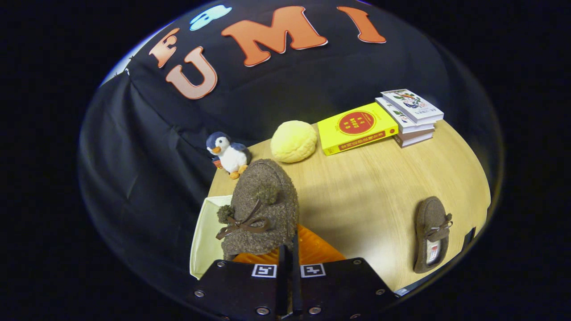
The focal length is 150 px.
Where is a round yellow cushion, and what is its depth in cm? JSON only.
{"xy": [294, 139], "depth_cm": 46.3}
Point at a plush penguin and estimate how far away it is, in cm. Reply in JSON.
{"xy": [233, 153], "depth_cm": 56.8}
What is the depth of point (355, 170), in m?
0.41
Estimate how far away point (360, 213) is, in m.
0.33
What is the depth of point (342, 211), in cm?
35.3
